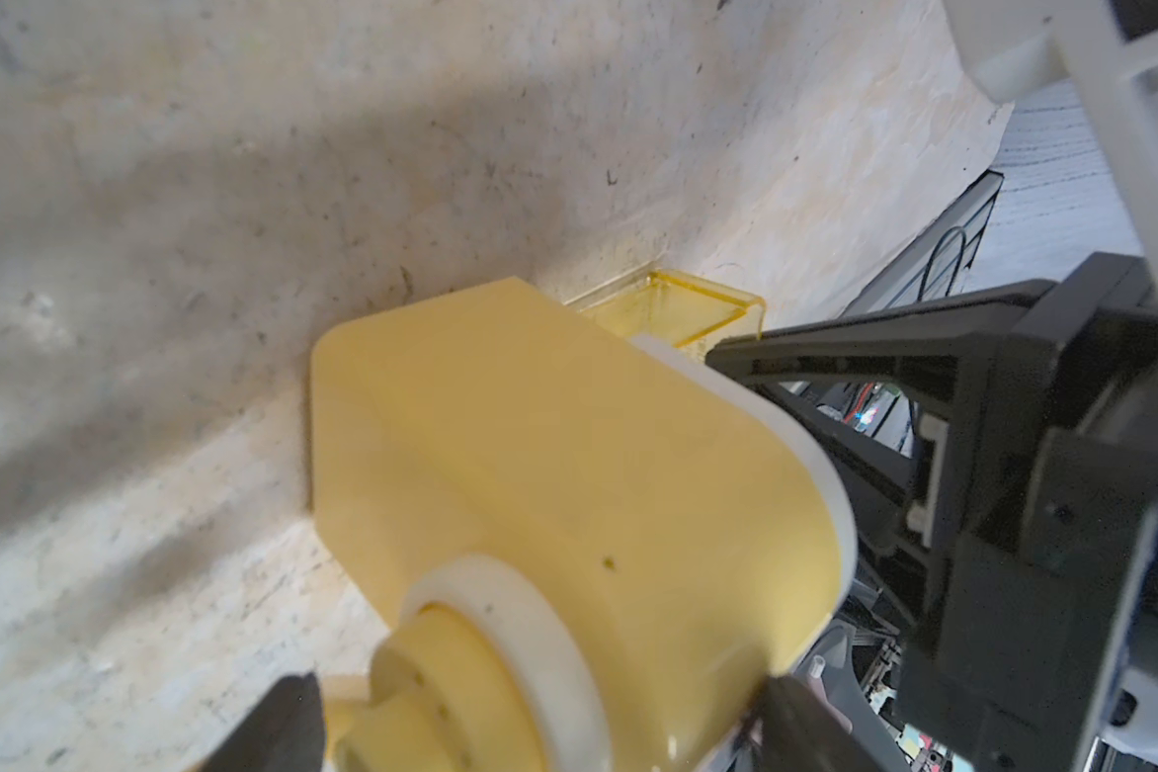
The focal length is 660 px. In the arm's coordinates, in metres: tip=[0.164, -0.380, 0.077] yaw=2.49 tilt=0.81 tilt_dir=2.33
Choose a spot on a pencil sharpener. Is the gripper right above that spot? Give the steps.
Pencil sharpener: pixel (575, 471)
Going straight down, the gripper lands at: (355, 521)
Gap right in the picture ≈ 0.015 m
Gap up in the picture ≈ 0.028 m
Picture right, in the arm's axes = (cos(yaw), sin(yaw)) = (cos(2.49), sin(2.49)) = (-0.795, 0.606)
Picture up, in the arm's axes = (-sin(yaw), cos(yaw)) = (-0.606, -0.795)
Move = gap right × picture right + gap up × picture up = 0.015 × (-0.795, 0.606) + 0.028 × (-0.606, -0.795) = (-0.029, -0.013) m
New position = tip + move = (0.164, -0.380) + (-0.029, -0.013) = (0.135, -0.393) m
Length of the move = √((-0.029)² + (-0.013)²) = 0.032 m
Lined up (within 0.02 m)? 0.032 ≥ 0.02, so no
